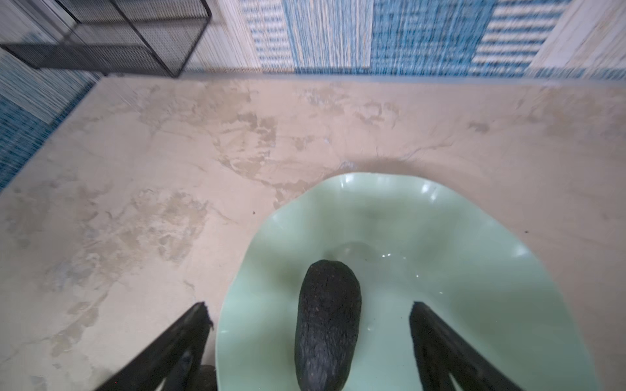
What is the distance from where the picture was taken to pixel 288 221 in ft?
0.663

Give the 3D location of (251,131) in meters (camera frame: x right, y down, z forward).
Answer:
(-0.088, -0.086, 0.331)

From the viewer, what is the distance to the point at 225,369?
6.23 inches

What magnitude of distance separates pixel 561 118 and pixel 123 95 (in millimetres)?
700

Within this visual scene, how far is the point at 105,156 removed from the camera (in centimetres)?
37.3

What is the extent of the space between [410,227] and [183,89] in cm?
44.6

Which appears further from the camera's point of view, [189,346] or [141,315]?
[141,315]

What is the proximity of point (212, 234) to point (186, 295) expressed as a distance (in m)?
0.066

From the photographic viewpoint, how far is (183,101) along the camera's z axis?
0.397 meters

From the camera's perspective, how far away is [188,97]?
0.398 meters

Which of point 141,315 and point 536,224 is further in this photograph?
point 141,315

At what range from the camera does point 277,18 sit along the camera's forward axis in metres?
0.334

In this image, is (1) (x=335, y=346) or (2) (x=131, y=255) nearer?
(1) (x=335, y=346)

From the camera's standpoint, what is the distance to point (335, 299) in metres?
0.167

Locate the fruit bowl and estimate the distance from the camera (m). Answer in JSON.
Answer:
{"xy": [440, 237], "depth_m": 0.180}

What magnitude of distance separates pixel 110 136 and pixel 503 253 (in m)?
0.564

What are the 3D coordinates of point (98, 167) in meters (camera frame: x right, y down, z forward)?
(-0.349, -0.039, 0.364)

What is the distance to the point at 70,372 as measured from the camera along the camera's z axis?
0.231 m
